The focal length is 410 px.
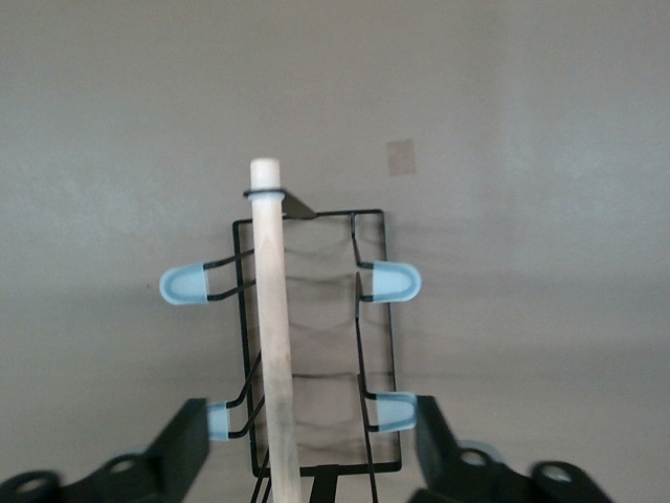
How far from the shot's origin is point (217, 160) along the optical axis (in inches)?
14.04

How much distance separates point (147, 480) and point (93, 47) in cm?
39.1

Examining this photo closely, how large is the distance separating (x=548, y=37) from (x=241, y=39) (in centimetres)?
26.2

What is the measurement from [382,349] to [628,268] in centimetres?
22.1

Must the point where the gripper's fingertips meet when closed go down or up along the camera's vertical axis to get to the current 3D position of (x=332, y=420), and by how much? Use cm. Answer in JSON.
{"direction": "down", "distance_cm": 8.4}

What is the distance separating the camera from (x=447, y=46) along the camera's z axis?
13.54 inches

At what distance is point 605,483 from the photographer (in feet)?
1.153

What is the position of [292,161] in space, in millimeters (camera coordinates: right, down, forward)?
(-40, -82, 354)

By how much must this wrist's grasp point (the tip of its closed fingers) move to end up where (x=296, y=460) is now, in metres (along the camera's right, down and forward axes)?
(-0.009, 0.034, 0.027)

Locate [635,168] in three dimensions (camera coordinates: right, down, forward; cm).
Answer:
(25.2, -7.4, 34.0)

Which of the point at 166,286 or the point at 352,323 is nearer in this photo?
the point at 166,286

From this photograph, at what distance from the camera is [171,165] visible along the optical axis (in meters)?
0.359

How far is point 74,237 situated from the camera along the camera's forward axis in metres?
0.365

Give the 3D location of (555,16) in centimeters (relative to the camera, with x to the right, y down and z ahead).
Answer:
(18.3, -20.2, 33.9)

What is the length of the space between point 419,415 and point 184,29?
0.370m

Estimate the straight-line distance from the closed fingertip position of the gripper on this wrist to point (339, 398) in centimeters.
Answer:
20.6

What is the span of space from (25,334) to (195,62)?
0.293 meters

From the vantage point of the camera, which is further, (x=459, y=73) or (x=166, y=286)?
(x=459, y=73)

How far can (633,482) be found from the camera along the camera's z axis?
0.350 metres

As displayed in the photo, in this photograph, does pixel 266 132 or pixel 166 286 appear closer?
pixel 166 286

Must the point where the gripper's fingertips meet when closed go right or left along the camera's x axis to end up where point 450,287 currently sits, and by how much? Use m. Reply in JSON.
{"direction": "right", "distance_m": 0.108}

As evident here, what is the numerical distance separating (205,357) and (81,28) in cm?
31.3

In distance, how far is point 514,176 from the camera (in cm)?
34.5

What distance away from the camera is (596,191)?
1.124ft

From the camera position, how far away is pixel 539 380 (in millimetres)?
351
